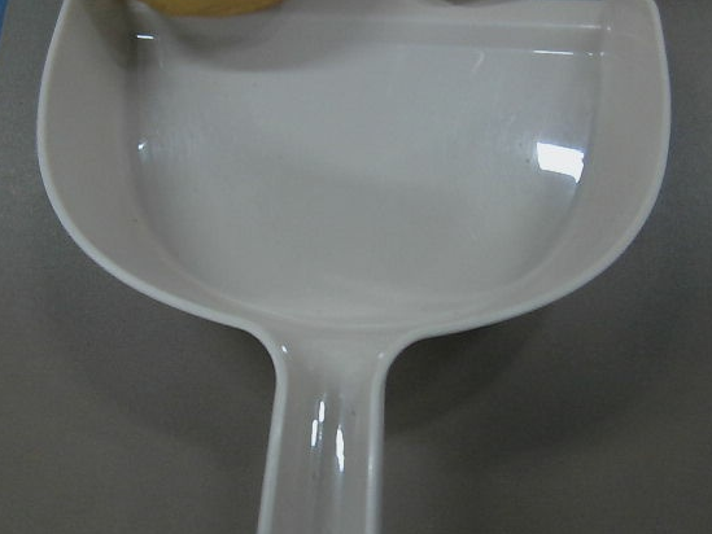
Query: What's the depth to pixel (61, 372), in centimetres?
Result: The camera is 23.5 cm from pixel (61, 372).
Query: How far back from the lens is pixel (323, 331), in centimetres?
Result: The camera is 21.4 cm from pixel (323, 331).
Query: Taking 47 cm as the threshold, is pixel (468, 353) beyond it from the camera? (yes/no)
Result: no
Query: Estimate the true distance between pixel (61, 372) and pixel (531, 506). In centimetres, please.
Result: It's about 18.4 cm.
